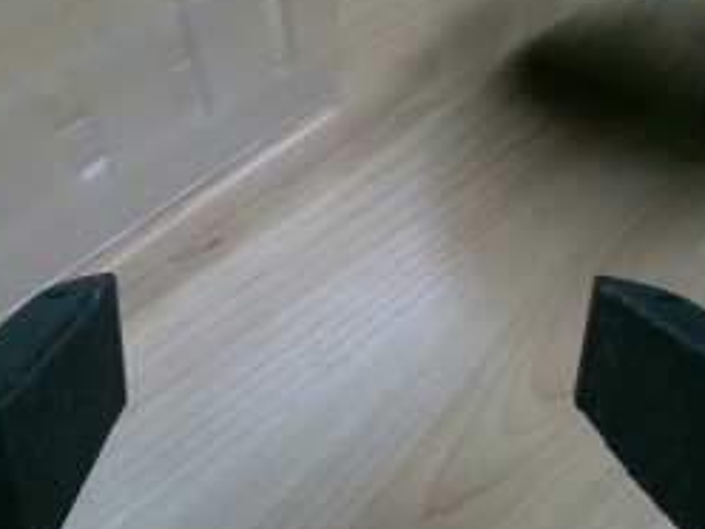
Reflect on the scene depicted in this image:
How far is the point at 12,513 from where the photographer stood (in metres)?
0.064

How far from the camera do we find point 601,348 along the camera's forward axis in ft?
0.328

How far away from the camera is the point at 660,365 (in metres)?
0.087

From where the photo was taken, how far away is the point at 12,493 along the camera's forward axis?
0.209 feet

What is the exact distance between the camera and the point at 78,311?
8.2 cm

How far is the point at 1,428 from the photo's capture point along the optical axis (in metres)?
0.061

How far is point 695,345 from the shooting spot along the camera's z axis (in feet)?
0.267

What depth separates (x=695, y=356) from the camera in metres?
0.081

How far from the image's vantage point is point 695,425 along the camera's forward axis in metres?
0.081
